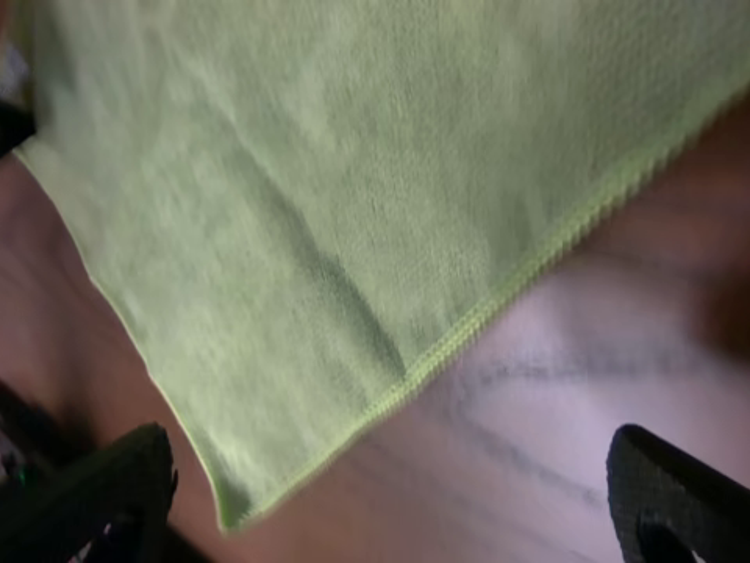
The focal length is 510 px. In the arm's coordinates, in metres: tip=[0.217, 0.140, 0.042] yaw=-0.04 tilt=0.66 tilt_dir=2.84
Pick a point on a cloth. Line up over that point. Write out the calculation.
Cloth: at (322, 164)
Going straight down, the gripper lands at: (507, 364)
Error right in the picture: about -0.066 m
Error up in the picture: about 0.050 m
Picture right, in the arm's axes = (cos(yaw), sin(yaw)) = (cos(-0.04), sin(-0.04)) = (0.999, -0.040)
Picture up, in the arm's axes = (-sin(yaw), cos(yaw)) = (0.040, 0.999)
Move = error right * picture right + error up * picture up = -0.066 * (0.999, -0.040) + 0.050 * (0.040, 0.999) = (-0.064, 0.053) m
Target = tip + move = (0.217, 0.140) + (-0.064, 0.053) = (0.153, 0.193) m
Distance to move = sqrt((-0.064)^2 + 0.053^2) = 0.083 m
Lined up already (within 0.02 m)? 0.083 >= 0.02, so no
